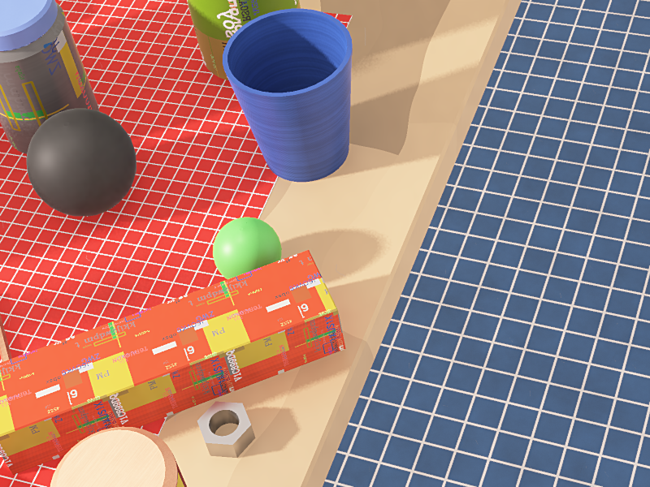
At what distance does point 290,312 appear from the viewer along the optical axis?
669 millimetres

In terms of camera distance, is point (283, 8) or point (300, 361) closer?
point (300, 361)

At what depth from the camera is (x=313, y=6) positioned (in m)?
0.89

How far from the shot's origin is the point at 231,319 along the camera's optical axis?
0.67m

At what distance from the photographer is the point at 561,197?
172.7 cm

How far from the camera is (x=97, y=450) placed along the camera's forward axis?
51.4 cm

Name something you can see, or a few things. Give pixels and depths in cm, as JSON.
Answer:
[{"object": "nut", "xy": [221, 418], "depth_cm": 66.9}, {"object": "cup", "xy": [292, 62], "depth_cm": 78.2}]

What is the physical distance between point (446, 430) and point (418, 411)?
0.145 ft

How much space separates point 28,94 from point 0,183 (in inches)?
2.81

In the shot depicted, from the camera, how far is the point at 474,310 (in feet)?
5.32

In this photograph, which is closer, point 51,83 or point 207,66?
point 51,83

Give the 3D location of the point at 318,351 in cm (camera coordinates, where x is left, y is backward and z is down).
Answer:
(0.4, -68.7, 6.0)

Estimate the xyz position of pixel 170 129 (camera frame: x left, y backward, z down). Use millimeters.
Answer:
(103, -828, -76)

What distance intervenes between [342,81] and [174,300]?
16.2 centimetres

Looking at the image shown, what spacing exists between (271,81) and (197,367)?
212 millimetres

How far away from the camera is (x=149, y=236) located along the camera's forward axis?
0.77 m

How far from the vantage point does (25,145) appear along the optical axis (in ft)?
2.67
